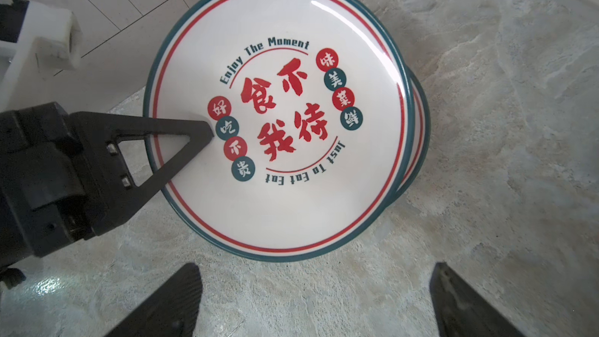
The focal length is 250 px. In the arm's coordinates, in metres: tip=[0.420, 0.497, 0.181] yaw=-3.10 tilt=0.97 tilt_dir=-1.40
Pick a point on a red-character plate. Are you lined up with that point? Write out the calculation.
Red-character plate: pixel (280, 124)
Spot straight below the gripper: (339, 278)
Gap right in the picture ≈ -0.034 m
Gap up in the picture ≈ 0.103 m
Picture right, in the arm's axes = (cos(yaw), sin(yaw)) = (cos(-3.10), sin(-3.10)) = (-0.999, -0.042)
Picture up, in the arm's axes = (-sin(yaw), cos(yaw)) = (0.042, -0.999)
Move = gap right × picture right + gap up × picture up = -0.034 × (-0.999, -0.042) + 0.103 × (0.042, -0.999) = (0.038, -0.101) m
Target = tip + move = (0.420, 0.497) + (0.038, -0.101) = (0.458, 0.396) m
Distance to move = √(0.038² + (-0.101)²) = 0.108 m
Lined up (within 0.02 m)? 0.108 ≥ 0.02, so no
